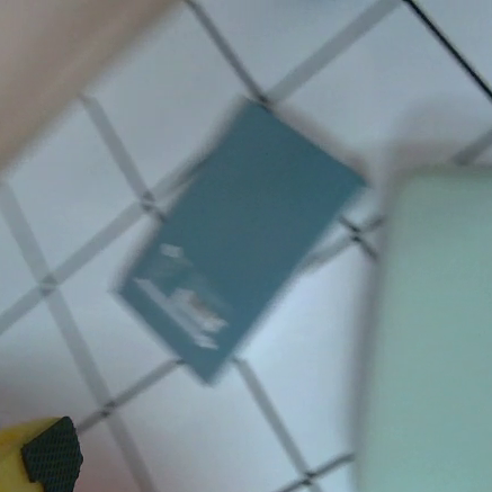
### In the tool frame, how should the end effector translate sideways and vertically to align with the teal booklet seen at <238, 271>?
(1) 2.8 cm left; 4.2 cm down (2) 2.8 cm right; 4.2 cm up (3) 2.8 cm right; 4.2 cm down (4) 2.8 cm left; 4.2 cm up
1

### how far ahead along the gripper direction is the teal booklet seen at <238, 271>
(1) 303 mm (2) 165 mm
2

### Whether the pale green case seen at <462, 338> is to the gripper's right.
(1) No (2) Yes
2

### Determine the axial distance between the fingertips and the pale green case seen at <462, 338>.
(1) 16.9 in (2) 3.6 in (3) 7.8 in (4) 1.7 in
2

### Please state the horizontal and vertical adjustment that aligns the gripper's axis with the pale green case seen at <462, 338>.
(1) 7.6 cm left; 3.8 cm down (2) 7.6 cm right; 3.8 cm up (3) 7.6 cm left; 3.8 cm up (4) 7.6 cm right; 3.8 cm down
4

